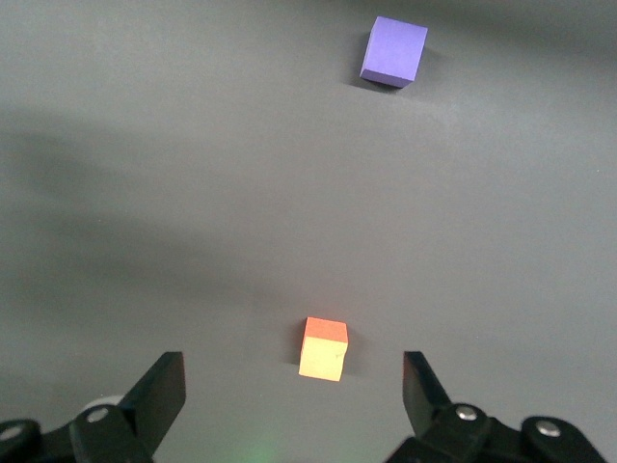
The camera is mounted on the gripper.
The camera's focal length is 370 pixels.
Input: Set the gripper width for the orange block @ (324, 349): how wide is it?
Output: 2.4 in
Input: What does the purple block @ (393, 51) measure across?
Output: 2.6 in
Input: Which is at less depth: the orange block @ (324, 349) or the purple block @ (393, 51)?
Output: The purple block
